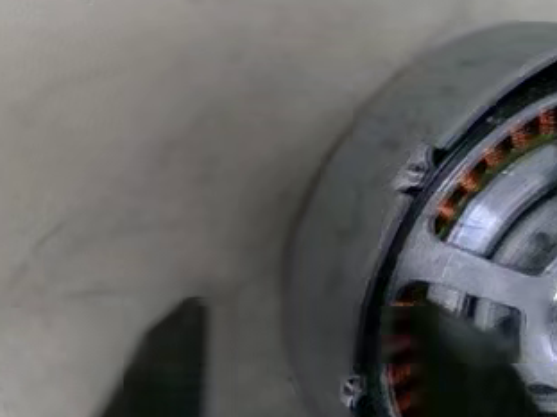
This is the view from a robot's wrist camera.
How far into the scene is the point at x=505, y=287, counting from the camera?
~0.115 m

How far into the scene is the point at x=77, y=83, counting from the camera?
~0.101 m

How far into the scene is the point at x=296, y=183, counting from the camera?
~0.121 m

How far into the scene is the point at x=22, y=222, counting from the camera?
~0.101 m

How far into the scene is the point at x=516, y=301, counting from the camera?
~0.116 m

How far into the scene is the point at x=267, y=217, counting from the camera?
~0.119 m

